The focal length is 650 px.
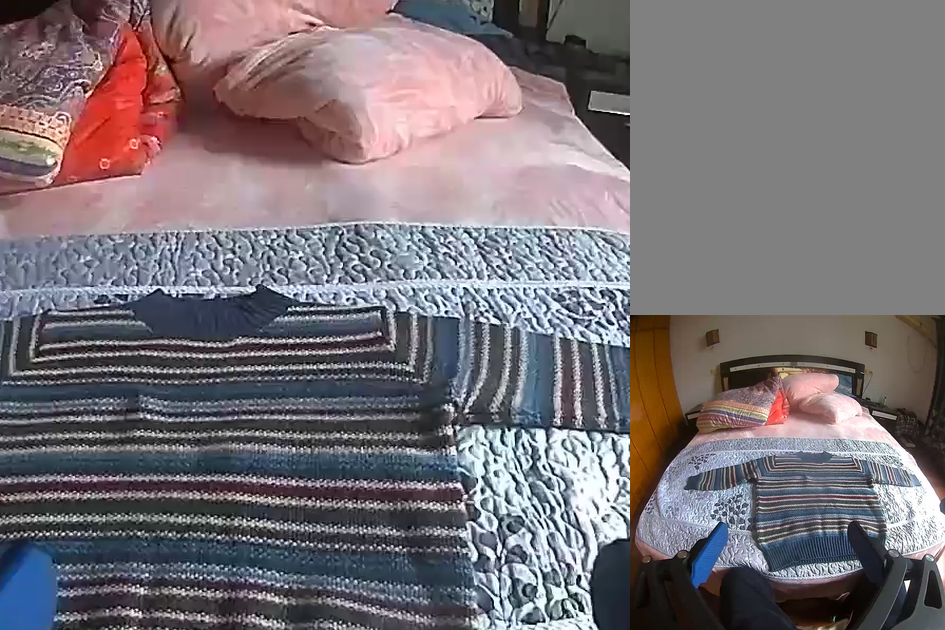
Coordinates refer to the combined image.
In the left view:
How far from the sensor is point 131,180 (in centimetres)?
108.9

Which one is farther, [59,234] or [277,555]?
[59,234]

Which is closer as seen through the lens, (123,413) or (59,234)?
(123,413)

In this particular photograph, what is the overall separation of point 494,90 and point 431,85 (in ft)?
0.684

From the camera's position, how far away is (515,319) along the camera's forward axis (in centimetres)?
77.3

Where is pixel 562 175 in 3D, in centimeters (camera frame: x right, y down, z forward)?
(46.5, -27.1, 115.1)

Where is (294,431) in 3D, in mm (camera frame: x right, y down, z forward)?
(-21, 112, 623)

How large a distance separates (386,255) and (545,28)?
56.21 inches

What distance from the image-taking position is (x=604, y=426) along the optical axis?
24.78 inches

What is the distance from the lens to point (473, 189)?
1073 millimetres

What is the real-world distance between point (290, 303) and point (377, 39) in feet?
2.156

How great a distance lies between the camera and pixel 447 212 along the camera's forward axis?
0.997 meters

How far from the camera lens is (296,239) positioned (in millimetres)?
930

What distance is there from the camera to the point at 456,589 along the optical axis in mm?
482

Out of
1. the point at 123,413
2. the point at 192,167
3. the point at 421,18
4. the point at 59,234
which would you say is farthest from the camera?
the point at 421,18

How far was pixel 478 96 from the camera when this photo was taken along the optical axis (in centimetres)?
123.0

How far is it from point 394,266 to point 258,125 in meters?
0.566

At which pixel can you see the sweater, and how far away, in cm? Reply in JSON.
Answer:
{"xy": [207, 479], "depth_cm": 57.3}
